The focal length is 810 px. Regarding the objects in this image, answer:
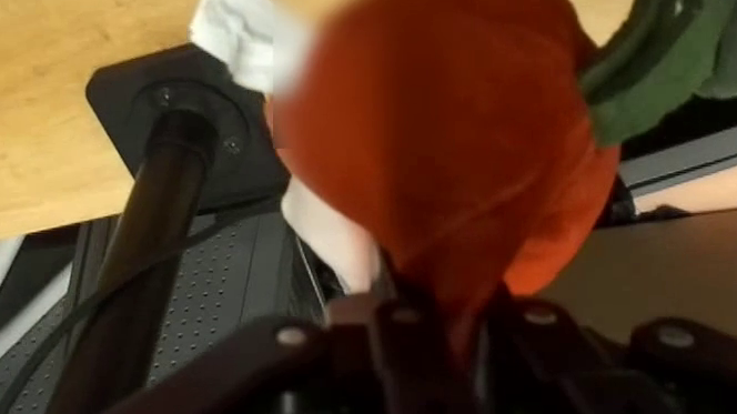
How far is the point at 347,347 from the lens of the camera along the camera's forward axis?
12.5 centimetres

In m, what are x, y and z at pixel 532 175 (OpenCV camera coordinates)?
(0.029, -0.006, 0.149)

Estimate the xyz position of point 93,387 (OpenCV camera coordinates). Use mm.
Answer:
(-83, 55, 242)

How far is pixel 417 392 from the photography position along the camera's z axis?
102 millimetres

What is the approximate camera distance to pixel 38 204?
408 millimetres

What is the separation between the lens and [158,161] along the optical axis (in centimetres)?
33.4

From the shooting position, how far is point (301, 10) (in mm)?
332

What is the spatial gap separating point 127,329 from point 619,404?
0.632 ft

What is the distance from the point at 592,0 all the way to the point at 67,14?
21.6cm

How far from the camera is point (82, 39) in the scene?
34.3 centimetres

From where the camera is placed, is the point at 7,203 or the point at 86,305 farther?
the point at 7,203

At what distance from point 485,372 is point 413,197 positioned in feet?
0.106

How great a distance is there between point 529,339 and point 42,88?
300 mm

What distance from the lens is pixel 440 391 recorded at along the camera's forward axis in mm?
103

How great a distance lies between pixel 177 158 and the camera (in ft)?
1.100

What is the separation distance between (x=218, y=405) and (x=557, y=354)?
5.0cm

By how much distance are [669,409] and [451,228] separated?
2.00 inches

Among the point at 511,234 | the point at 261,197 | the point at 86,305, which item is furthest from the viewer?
the point at 261,197

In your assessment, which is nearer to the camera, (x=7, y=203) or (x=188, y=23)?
(x=188, y=23)

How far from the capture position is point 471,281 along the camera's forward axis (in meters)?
0.145

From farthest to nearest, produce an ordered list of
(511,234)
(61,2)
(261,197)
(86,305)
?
1. (261,197)
2. (61,2)
3. (86,305)
4. (511,234)

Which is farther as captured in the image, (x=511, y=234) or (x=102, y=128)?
(x=102, y=128)

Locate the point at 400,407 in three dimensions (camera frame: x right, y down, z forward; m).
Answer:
(0.004, 0.024, 0.099)
